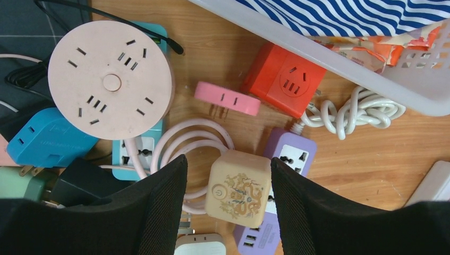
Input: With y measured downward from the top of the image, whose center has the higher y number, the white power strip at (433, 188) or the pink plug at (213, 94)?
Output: the white power strip
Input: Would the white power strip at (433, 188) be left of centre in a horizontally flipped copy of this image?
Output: yes
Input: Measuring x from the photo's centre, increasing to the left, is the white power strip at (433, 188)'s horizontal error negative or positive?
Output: negative
